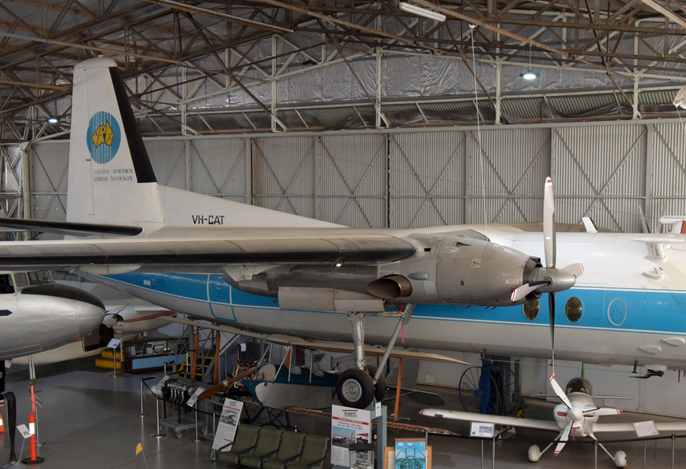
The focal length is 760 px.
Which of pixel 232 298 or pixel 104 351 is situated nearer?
pixel 232 298

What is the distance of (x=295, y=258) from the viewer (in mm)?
13798

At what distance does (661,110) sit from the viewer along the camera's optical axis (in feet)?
73.9

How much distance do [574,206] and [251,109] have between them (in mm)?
13706

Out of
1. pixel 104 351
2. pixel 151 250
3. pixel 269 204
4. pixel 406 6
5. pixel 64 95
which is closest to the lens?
pixel 151 250

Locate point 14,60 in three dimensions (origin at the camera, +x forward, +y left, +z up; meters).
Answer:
(31.31, 12.96, 6.81)

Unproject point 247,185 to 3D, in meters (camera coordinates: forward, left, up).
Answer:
(31.18, 3.84, 1.96)

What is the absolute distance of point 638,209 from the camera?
22464mm

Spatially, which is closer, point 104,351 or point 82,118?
point 82,118

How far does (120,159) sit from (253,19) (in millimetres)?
10091

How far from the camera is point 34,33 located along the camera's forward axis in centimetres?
2308

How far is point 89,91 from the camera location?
18811mm

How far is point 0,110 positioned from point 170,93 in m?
8.06

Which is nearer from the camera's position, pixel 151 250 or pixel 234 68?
pixel 151 250

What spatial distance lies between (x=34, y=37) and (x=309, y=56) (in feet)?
32.0

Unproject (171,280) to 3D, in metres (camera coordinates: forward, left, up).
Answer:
(19.68, 4.37, -1.19)

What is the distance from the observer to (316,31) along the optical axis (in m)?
24.8

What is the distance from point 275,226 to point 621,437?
9.27m

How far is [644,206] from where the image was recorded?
73.1ft

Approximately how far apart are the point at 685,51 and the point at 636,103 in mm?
1867

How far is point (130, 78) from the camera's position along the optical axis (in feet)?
109

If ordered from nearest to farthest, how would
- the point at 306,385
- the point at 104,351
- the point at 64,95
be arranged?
the point at 306,385, the point at 104,351, the point at 64,95

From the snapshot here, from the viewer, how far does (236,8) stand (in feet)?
86.4
